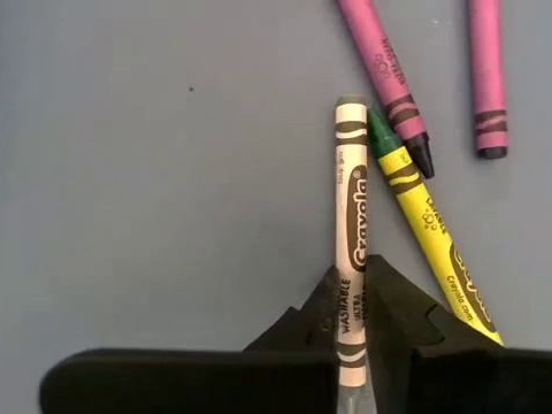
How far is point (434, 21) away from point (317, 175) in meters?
0.057

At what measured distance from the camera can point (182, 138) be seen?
0.101m

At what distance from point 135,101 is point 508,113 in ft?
0.349

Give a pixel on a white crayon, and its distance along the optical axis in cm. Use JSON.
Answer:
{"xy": [351, 197], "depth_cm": 9.8}

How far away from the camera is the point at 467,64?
105mm

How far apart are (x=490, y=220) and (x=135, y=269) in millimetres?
101

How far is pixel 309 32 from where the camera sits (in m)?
0.103

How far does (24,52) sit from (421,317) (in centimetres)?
11.4

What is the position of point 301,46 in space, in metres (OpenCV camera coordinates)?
(0.007, -0.044, 0.103)

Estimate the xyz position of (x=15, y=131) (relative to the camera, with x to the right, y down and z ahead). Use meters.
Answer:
(-0.066, -0.019, 0.099)

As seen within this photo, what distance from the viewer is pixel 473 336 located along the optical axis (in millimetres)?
60

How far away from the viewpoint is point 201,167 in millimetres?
101

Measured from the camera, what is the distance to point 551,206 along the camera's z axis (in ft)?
0.350

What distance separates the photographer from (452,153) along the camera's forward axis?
0.105 meters

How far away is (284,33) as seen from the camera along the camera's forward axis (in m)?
0.102
